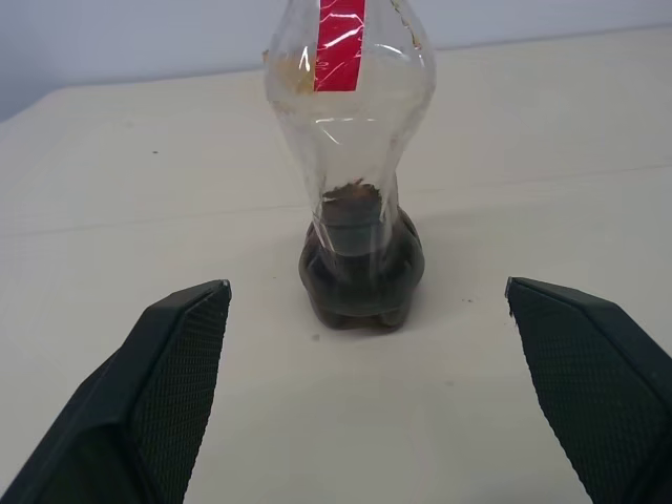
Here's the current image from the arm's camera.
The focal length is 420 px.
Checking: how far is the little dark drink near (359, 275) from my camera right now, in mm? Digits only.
161

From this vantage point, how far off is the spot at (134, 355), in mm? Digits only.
65

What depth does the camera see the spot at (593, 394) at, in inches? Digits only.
2.8

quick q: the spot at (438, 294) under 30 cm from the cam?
Yes

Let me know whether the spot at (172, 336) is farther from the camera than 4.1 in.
No

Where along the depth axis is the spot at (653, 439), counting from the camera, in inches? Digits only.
2.3

